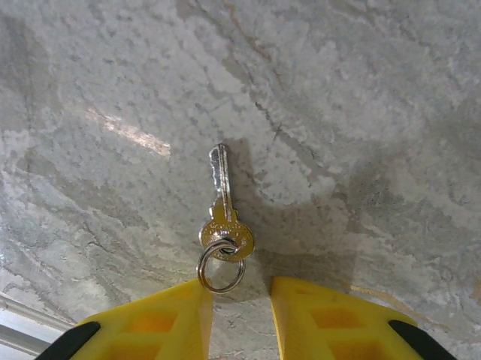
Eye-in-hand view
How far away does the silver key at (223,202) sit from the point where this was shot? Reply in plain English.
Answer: Along the camera's viewing axis, the silver key at (223,202) is 0.080 meters out.
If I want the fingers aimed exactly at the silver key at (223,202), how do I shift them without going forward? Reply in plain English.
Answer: Relative to where the gripper currently aims, the silver key at (223,202) lies 0.006 meters to the left and 0.032 meters up.
